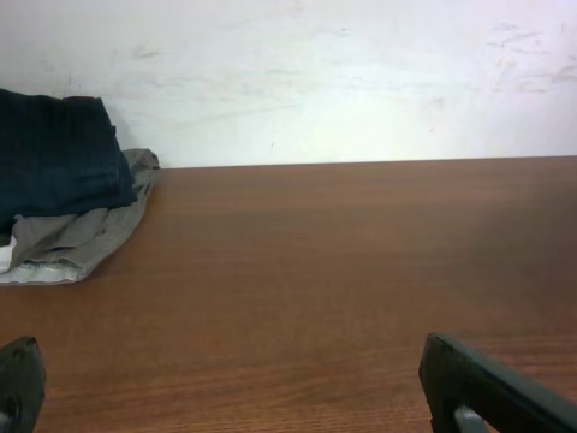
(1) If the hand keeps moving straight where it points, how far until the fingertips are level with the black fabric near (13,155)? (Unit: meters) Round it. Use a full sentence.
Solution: The gripper's remaining advance to be level with the black fabric is 0.36 meters.
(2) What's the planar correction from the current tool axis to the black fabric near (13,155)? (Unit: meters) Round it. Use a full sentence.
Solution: It's 0.26 meters left and 0.06 meters down in the gripper's frame.
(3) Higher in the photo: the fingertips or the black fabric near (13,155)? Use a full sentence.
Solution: The black fabric near (13,155) is higher in the photo.
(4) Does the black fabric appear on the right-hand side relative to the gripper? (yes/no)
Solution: No
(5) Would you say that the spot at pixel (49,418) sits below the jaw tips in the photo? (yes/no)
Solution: Yes.
